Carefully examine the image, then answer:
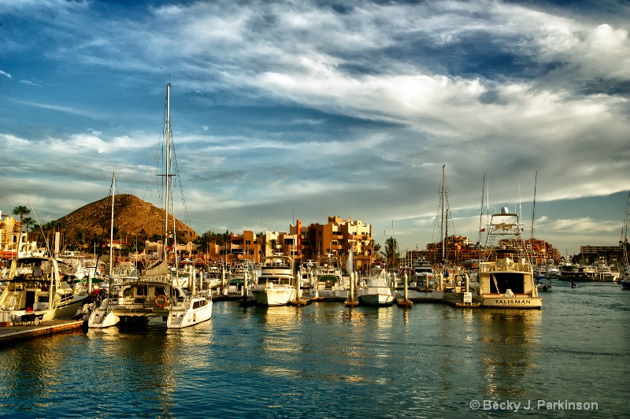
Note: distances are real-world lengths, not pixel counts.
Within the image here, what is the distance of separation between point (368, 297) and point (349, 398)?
38.8m

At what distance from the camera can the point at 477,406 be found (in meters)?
20.0

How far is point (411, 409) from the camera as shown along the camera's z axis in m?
19.6

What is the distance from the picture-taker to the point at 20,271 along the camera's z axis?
4869 cm

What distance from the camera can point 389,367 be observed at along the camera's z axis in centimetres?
2655

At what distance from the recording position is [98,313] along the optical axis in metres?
37.5

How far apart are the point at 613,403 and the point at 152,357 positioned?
21.8m

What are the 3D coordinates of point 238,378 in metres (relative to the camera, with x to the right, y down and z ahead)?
(-3.46, 7.62, 24.27)

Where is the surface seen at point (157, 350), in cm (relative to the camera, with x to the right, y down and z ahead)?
(-905, 805, 3083)

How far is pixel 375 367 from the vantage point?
2653 centimetres

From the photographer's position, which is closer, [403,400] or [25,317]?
[403,400]

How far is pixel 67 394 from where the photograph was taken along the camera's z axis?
2128cm

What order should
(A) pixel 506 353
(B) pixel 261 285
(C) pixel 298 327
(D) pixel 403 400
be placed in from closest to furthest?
(D) pixel 403 400 < (A) pixel 506 353 < (C) pixel 298 327 < (B) pixel 261 285

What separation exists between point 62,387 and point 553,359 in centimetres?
2419

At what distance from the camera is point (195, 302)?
4109cm

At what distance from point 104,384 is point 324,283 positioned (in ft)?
176

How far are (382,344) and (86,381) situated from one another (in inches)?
686

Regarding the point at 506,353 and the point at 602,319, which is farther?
the point at 602,319

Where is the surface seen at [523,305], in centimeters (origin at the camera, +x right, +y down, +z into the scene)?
(2056, 952, 5312)

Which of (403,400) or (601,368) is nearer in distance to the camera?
(403,400)

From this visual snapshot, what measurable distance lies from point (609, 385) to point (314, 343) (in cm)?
1647

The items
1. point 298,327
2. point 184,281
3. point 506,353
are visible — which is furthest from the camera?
point 184,281

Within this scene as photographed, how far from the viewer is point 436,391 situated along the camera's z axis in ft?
72.8
